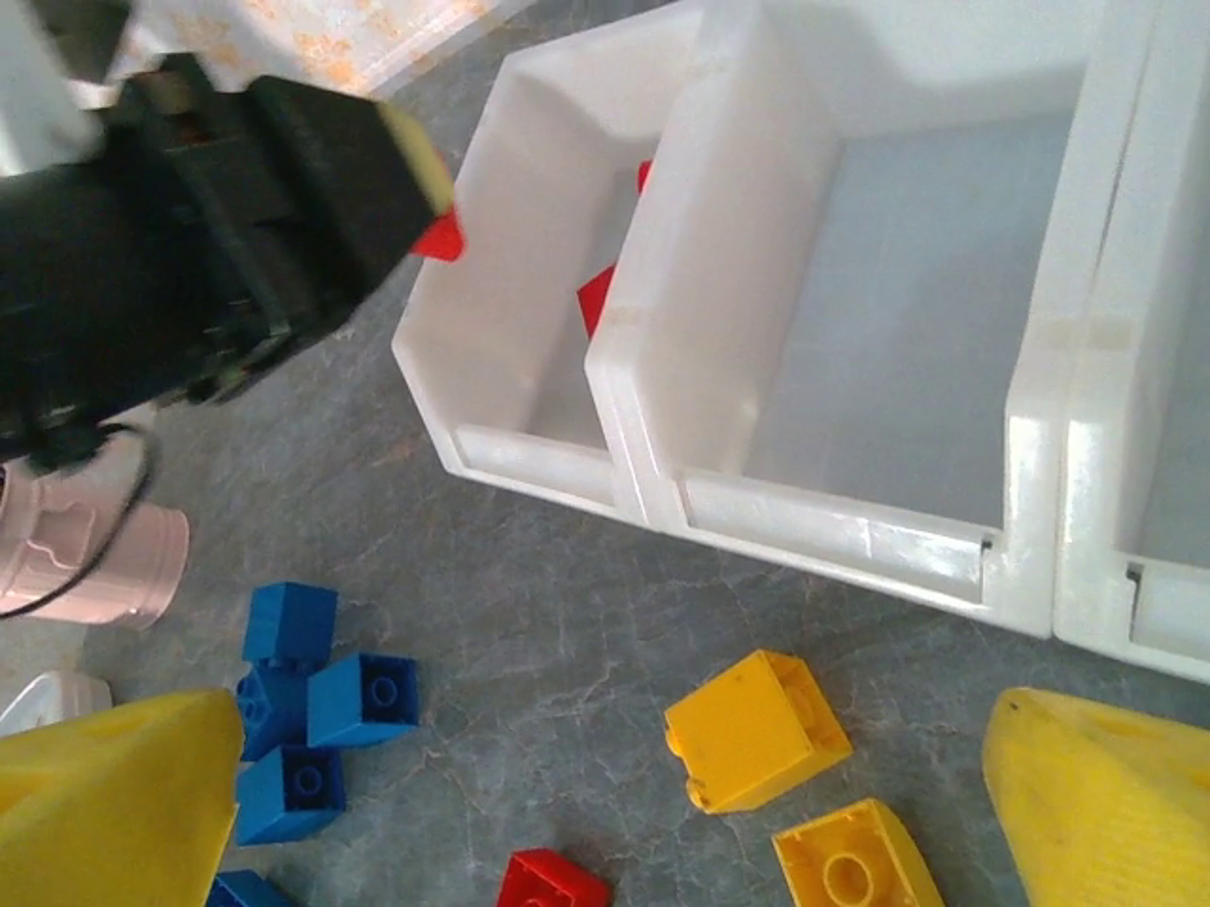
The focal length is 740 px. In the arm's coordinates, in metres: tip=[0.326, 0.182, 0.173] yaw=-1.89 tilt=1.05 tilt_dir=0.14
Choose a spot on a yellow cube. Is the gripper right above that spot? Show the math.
Yellow cube: at (855, 858)
Spot straight below the gripper: (956, 761)
Gap right in the picture ≈ -0.024 m
Gap up in the picture ≈ -0.023 m
Picture right, in the arm's axes = (cos(yaw), sin(yaw)) = (cos(-1.89), sin(-1.89)) = (-0.314, -0.949)
Picture up, in the arm's axes = (-sin(yaw), cos(yaw)) = (0.949, -0.314)
Move = gap right · picture right + gap up · picture up = -0.024 · (-0.314, -0.949) + (-0.023) · (0.949, -0.314) = (-0.014, 0.030) m
Target = tip + move = (0.326, 0.182) + (-0.014, 0.030) = (0.312, 0.212) m
Distance to move = √((-0.014)² + 0.030²) = 0.033 m
Lined up (within 0.02 m)? 0.033 ≥ 0.02, so no
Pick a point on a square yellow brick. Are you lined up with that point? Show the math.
Square yellow brick: at (759, 732)
Spot straight below the gripper: (956, 761)
Gap right in the picture ≈ -0.043 m
Gap up in the picture ≈ 0.009 m
Picture right, in the arm's axes = (cos(yaw), sin(yaw)) = (cos(-1.89), sin(-1.89)) = (-0.314, -0.949)
Picture up, in the arm's axes = (-sin(yaw), cos(yaw)) = (0.949, -0.314)
Move = gap right · picture right + gap up · picture up = -0.043 · (-0.314, -0.949) + 0.009 · (0.949, -0.314) = (0.022, 0.038) m
Target = tip + move = (0.326, 0.182) + (0.022, 0.038) = (0.348, 0.220) m
Distance to move = √(0.022² + 0.038²) = 0.044 m
Lined up (within 0.02 m)? 0.044 ≥ 0.02, so no
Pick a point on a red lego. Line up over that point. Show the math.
Red lego: at (539, 879)
Spot straight below the gripper: (956, 761)
Gap right in the picture ≈ -0.136 m
Gap up in the picture ≈ -0.033 m
Picture right, in the arm's axes = (cos(yaw), sin(yaw)) = (cos(-1.89), sin(-1.89)) = (-0.314, -0.949)
Picture up, in the arm's axes = (-sin(yaw), cos(yaw)) = (0.949, -0.314)
Move = gap right · picture right + gap up · picture up = -0.136 · (-0.314, -0.949) + (-0.033) · (0.949, -0.314) = (0.011, 0.139) m
Target = tip + move = (0.326, 0.182) + (0.011, 0.139) = (0.337, 0.321) m
Distance to move = √(0.011² + 0.139²) = 0.139 m
Lined up already (within 0.02 m)? 0.139 ≥ 0.02, so no
